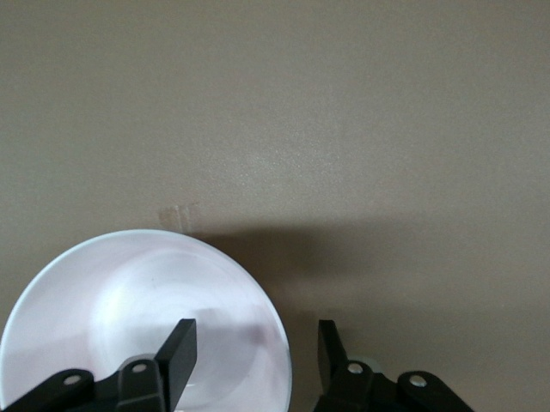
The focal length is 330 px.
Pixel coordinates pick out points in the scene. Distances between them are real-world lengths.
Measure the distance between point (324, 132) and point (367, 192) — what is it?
39 millimetres

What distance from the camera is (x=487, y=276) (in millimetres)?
176

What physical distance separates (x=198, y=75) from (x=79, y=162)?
80 millimetres

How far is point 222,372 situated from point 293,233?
8.4 centimetres

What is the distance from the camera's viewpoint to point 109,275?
168mm

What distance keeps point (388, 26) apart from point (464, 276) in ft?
0.46

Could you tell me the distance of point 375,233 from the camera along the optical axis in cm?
17.7

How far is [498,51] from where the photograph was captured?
17.7cm

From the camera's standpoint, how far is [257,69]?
178mm

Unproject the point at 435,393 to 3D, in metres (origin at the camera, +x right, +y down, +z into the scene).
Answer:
(0.047, 0.055, 0.098)

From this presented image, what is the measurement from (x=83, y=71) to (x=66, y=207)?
0.242 ft

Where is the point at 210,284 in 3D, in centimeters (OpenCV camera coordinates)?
(-3.6, 3.9, 17.5)

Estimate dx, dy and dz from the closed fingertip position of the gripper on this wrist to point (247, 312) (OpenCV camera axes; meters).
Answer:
(-0.005, -0.008, 0.012)

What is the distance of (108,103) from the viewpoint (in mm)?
178

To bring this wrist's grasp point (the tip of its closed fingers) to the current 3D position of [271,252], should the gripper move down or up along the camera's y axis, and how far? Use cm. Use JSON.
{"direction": "up", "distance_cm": 3.9}

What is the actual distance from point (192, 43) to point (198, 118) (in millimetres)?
41

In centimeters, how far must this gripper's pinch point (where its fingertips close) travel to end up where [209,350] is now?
3.3

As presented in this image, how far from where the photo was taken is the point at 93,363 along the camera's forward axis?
170mm

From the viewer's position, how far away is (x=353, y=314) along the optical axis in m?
0.18

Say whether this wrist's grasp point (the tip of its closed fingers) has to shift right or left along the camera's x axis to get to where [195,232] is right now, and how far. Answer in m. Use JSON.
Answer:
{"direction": "left", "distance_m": 0.033}

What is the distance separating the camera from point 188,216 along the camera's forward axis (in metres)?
0.18

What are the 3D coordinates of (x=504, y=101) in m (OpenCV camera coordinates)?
(0.121, -0.058, 0.177)
